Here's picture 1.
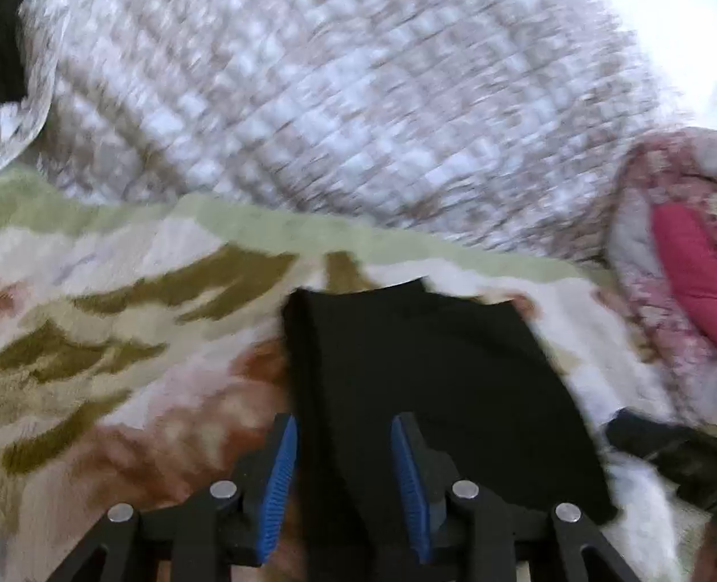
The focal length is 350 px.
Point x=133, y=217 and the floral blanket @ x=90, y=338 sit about 0.129m from each other.
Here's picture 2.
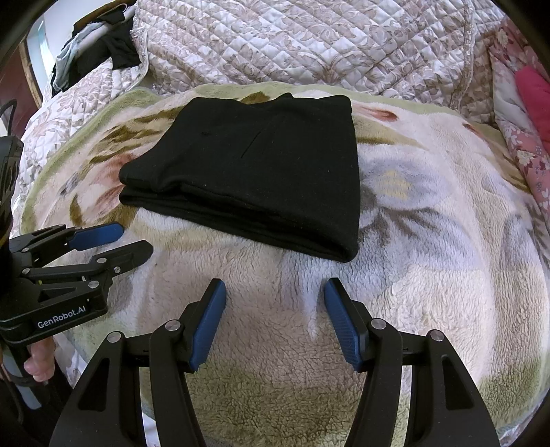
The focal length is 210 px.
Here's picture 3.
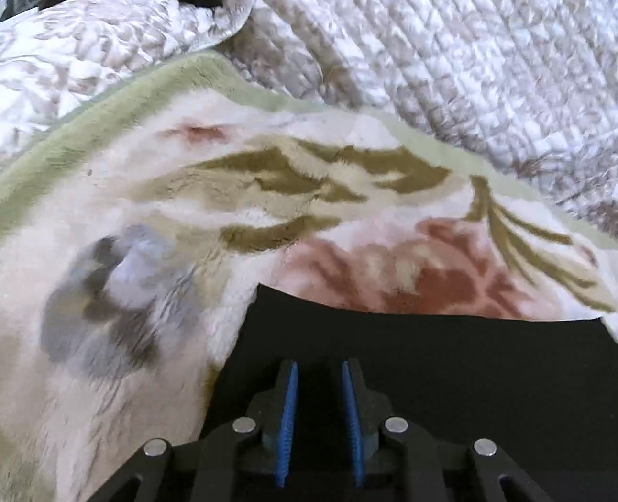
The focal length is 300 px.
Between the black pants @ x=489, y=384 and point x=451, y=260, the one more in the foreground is the black pants @ x=489, y=384.
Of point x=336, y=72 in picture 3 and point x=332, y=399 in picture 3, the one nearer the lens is point x=332, y=399 in picture 3.
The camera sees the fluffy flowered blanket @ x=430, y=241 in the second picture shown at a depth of 0.105m.
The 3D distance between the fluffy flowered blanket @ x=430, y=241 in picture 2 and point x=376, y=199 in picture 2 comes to 0.048m.
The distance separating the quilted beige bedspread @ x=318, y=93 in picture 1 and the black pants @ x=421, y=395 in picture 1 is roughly 0.272m.
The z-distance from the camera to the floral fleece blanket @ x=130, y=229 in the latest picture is 0.126m.
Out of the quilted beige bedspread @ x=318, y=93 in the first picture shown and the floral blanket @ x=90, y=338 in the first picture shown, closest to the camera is the floral blanket.
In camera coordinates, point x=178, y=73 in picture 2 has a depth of 0.330m.
